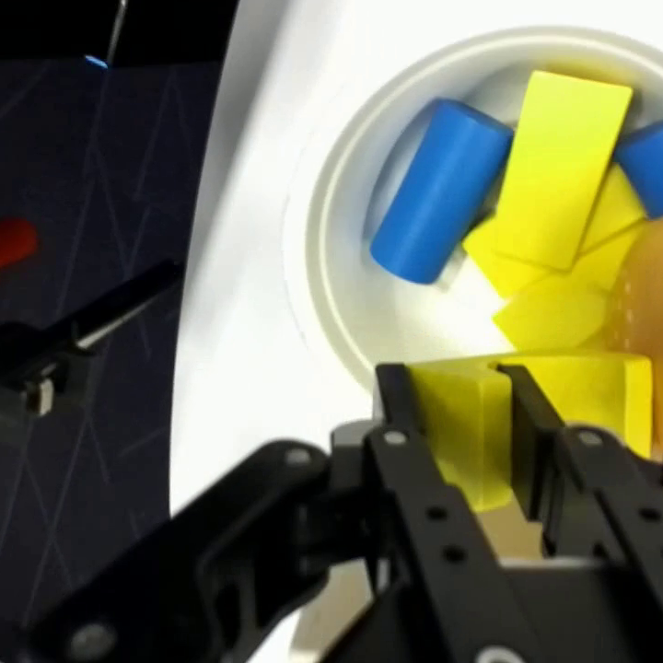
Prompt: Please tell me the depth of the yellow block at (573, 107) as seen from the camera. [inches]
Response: 8.3 inches.

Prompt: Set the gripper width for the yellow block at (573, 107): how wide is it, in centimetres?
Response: 3.0 centimetres.

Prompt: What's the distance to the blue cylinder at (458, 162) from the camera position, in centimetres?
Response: 22.5 centimetres.

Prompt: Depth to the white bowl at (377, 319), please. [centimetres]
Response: 27.4 centimetres.

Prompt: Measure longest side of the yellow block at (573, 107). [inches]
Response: 2.4 inches.

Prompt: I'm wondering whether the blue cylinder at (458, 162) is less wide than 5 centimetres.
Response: Yes.

